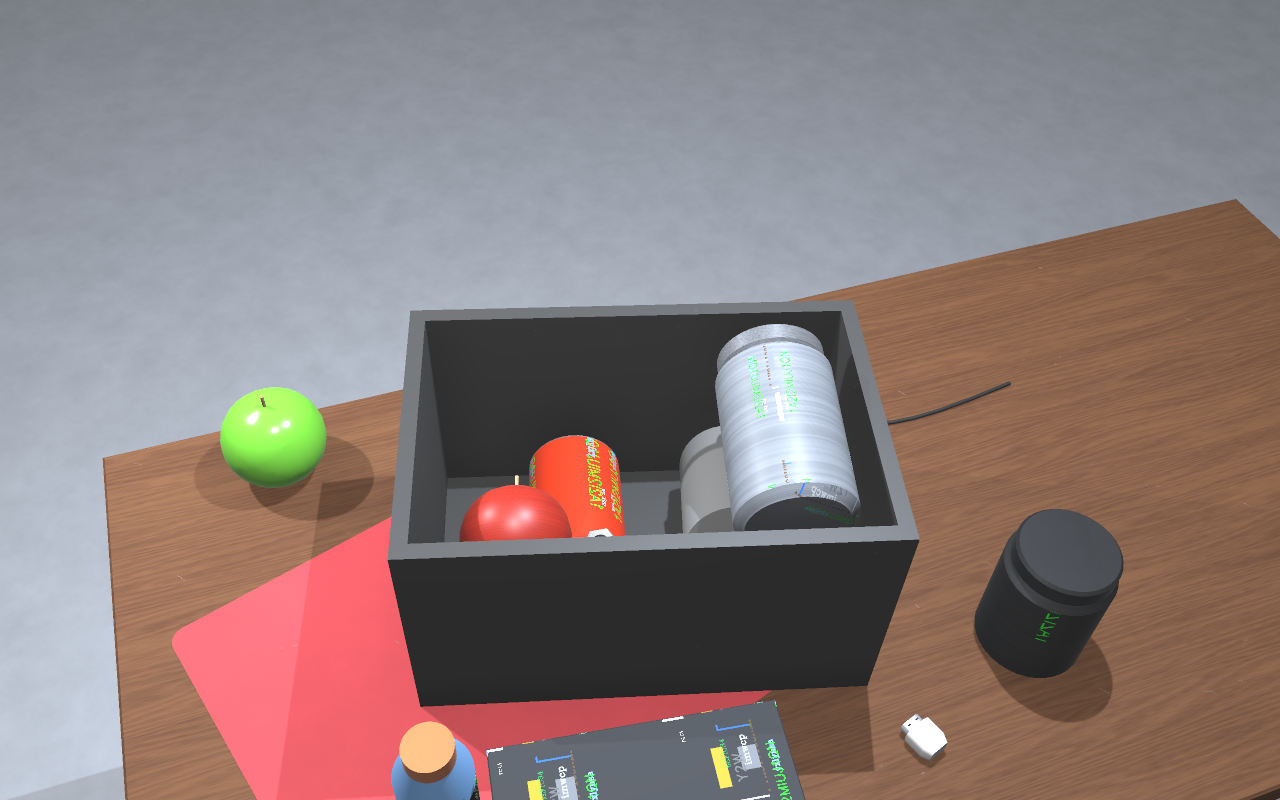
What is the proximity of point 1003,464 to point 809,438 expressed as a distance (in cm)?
30.4

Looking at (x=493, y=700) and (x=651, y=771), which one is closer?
(x=651, y=771)

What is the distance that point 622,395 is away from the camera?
0.840 meters

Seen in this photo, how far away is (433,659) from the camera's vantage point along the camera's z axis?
72.7cm

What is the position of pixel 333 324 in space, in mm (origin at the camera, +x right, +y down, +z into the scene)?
(-519, -128, 1979)

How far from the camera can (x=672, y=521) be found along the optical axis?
0.876 metres

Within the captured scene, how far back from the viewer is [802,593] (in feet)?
2.297

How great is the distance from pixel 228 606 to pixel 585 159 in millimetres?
1629

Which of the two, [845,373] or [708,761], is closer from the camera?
[708,761]

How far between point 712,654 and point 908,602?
174 mm

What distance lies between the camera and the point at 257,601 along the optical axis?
0.821 m

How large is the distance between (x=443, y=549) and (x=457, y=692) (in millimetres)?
153

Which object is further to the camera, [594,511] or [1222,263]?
[1222,263]

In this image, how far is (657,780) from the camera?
0.645 meters

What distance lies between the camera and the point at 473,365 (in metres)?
0.807

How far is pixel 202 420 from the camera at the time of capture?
182.6 cm

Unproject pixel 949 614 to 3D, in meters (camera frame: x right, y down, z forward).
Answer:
(0.221, 0.153, 0.832)
